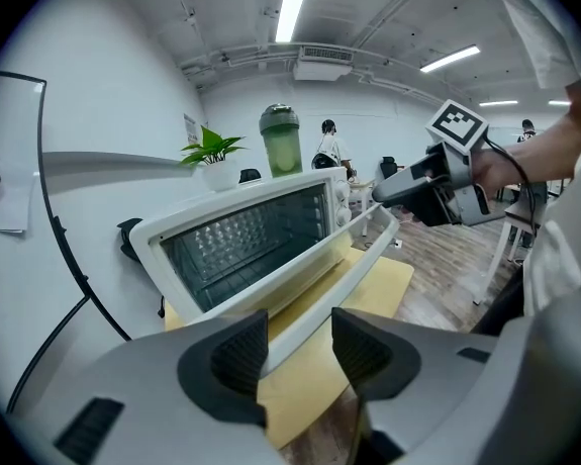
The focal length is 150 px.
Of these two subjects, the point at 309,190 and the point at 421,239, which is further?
the point at 421,239

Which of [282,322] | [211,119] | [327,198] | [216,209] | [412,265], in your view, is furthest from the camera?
[211,119]

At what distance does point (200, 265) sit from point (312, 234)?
338 millimetres

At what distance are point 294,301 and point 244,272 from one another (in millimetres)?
191

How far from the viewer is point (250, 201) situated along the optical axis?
0.216m

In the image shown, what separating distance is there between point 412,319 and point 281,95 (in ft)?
12.910

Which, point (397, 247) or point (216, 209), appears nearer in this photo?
point (216, 209)

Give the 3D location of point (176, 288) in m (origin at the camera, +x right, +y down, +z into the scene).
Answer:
(-0.150, 0.073, 0.168)

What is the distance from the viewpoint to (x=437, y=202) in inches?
6.09

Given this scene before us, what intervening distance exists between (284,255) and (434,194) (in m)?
0.423

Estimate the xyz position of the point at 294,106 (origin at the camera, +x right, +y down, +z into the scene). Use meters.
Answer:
(0.053, -2.568, 2.590)

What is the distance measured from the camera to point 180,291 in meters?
0.172

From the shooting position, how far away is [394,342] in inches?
1.70

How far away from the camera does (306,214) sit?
409 millimetres

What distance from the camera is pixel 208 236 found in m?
0.411

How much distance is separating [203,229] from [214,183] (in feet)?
0.769

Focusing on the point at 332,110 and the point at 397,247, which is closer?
the point at 397,247

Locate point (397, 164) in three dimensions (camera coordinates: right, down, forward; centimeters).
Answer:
(267.6, -173.8, 314.1)

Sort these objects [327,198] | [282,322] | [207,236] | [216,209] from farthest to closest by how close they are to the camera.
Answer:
[207,236] > [327,198] > [282,322] > [216,209]

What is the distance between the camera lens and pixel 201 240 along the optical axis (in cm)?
40.1

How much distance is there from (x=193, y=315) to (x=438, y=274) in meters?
1.766

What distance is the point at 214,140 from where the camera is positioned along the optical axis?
0.195 m

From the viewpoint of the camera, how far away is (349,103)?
2623 mm
